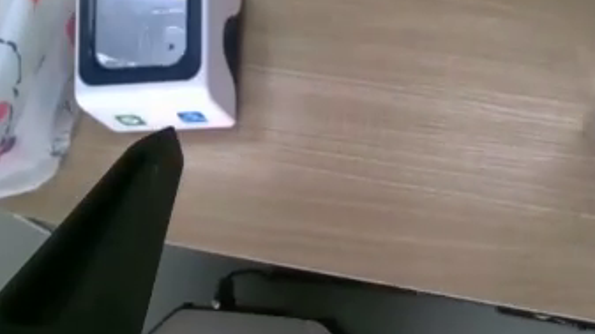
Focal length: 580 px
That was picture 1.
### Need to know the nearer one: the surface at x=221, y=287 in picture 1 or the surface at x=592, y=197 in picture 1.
the surface at x=592, y=197 in picture 1

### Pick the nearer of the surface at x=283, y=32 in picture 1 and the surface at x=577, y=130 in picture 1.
the surface at x=577, y=130 in picture 1

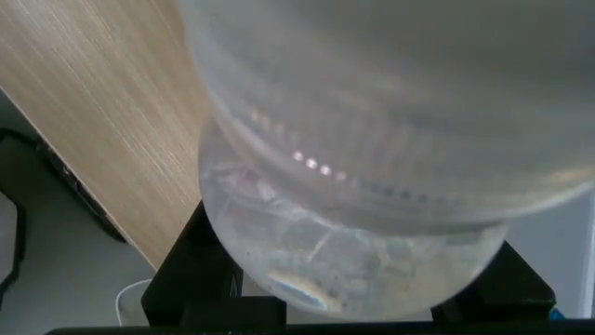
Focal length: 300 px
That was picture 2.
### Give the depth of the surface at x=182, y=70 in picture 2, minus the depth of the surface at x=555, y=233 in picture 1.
9.8 cm

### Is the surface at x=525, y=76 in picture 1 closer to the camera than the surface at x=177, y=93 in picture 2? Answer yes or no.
yes

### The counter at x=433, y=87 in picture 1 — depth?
about 37.1 cm

